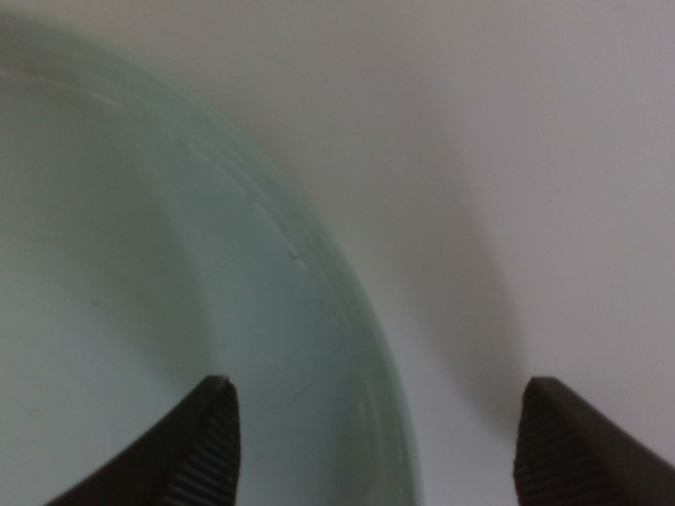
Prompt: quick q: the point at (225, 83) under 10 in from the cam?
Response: yes

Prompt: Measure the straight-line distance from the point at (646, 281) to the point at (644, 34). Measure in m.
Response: 0.046 m

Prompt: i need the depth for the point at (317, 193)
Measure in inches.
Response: It's roughly 5.0 in from the lens.

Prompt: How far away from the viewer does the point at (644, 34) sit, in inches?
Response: Around 4.7 in.

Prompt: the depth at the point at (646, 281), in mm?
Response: Looks like 123 mm.

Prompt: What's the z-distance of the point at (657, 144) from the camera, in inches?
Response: The depth is 4.7 in.

